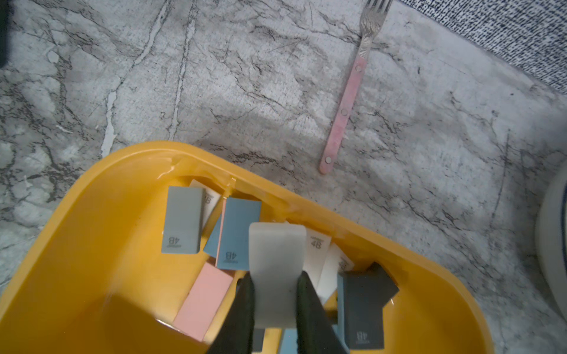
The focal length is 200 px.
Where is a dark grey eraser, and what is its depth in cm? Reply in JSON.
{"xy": [184, 211], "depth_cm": 14.4}
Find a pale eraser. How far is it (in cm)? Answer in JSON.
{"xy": [201, 304], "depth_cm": 14.5}
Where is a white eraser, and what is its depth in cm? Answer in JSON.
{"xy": [337, 262], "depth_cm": 15.6}
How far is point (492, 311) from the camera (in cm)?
18.1
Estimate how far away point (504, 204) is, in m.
0.200
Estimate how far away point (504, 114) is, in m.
0.220
